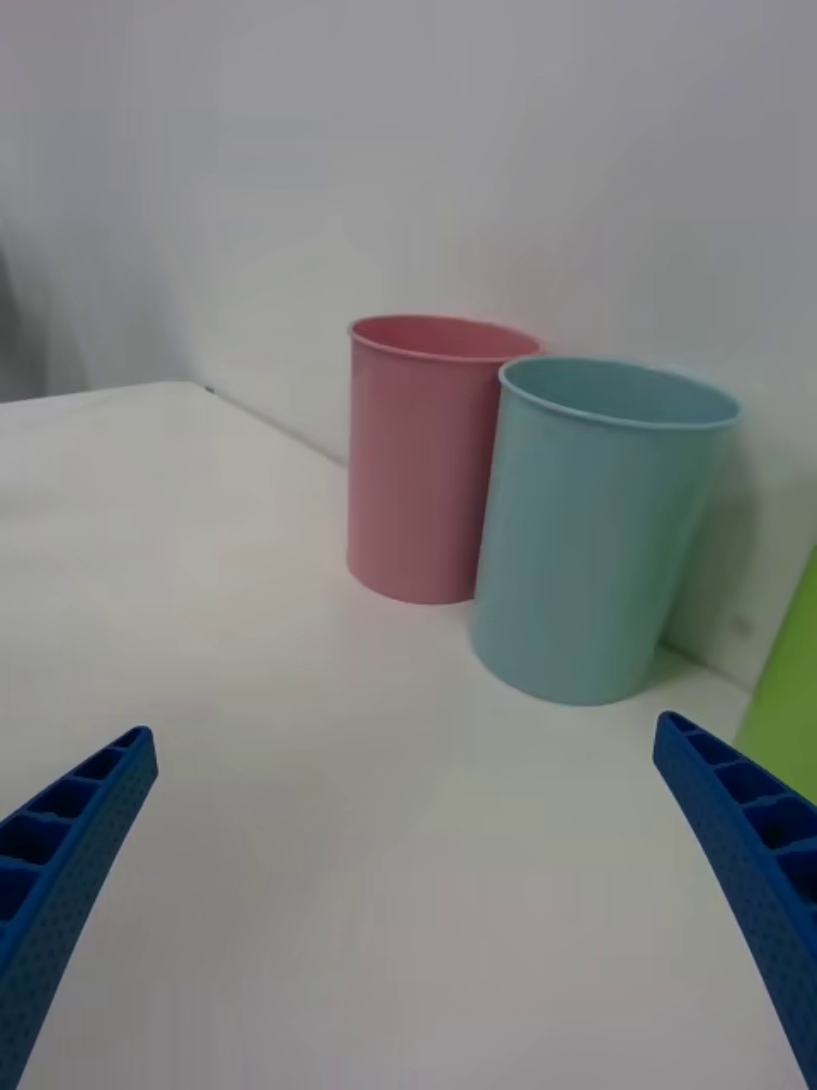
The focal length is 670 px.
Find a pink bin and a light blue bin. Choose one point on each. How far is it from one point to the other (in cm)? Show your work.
Pink bin: pixel (428, 457), depth ≈ 52.9 cm
Light blue bin: pixel (596, 530), depth ≈ 42.8 cm
Difference in the image plane ≈ 12.0 cm
Depth difference = 52.9 − 42.8 = 10.1 cm
Straight-line distance = √(difference in the image plane² + depth difference²) = √(12.0² + 10.1²) = 15.7 cm
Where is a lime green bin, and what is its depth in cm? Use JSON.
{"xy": [792, 682], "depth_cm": 36.4}
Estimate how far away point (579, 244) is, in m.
0.537
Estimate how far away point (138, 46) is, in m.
0.941
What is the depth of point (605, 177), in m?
0.507
